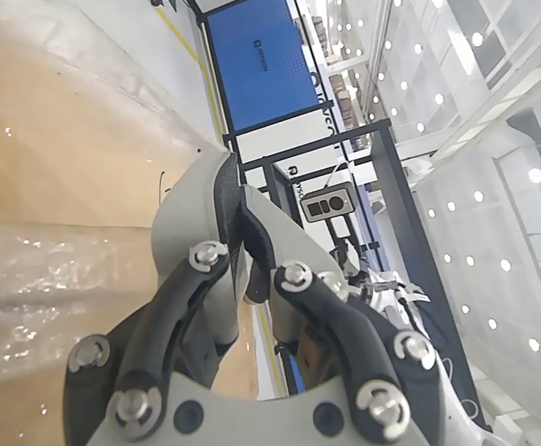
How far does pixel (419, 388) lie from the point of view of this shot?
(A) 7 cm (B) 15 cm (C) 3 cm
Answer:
(A)
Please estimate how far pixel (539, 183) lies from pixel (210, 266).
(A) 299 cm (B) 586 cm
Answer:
(B)
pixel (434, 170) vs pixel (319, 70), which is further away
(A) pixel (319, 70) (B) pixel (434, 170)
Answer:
(B)
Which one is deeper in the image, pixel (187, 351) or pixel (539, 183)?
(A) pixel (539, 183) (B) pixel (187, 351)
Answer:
(A)
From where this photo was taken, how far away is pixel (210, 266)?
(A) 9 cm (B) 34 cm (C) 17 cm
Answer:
(A)
